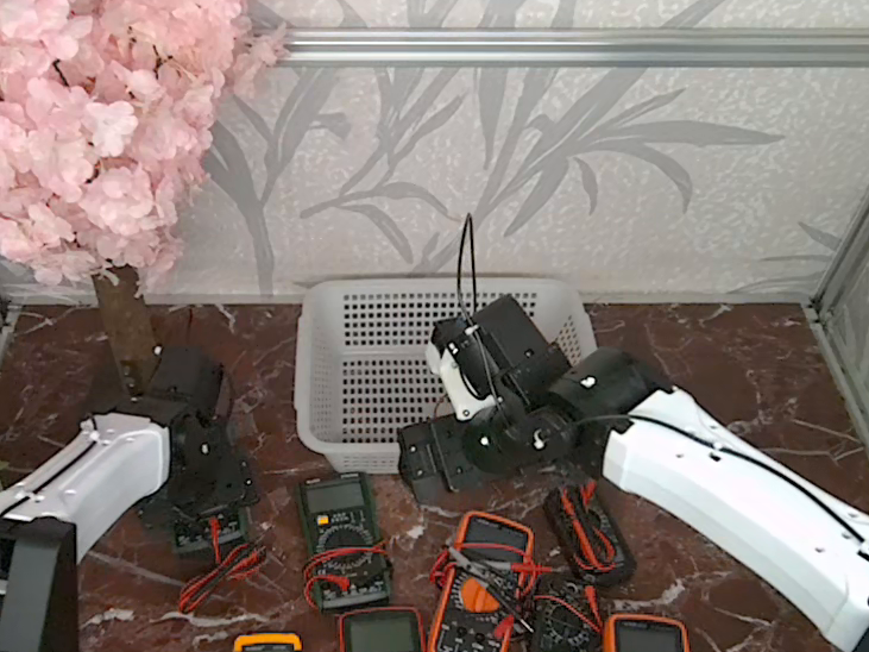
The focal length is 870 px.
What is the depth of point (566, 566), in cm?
96.7
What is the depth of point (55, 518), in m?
0.53
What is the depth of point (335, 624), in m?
0.91
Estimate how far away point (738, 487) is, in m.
0.52
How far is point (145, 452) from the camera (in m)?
0.66
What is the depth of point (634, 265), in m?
1.25
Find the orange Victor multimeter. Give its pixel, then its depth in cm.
(489, 560), 91.6 cm
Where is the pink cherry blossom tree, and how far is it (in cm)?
(65, 12), 60.5 cm
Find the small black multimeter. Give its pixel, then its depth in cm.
(565, 615), 88.8 cm
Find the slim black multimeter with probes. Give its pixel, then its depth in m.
(592, 538), 0.950 m
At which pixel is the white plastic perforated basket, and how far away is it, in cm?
(360, 377), 114.7 cm
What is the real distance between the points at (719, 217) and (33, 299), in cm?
97.0
